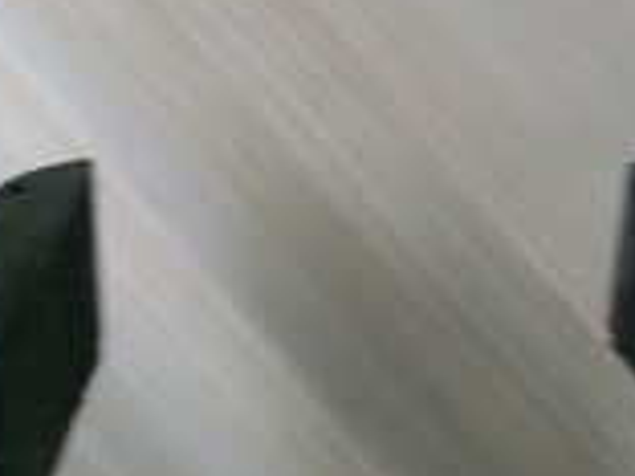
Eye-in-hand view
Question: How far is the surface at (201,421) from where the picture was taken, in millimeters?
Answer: 141

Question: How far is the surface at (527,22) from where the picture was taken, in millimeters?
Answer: 133

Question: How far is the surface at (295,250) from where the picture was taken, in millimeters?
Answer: 138

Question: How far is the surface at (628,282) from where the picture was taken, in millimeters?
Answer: 100

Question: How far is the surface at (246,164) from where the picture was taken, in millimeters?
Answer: 138

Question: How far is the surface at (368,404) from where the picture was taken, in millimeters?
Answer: 139

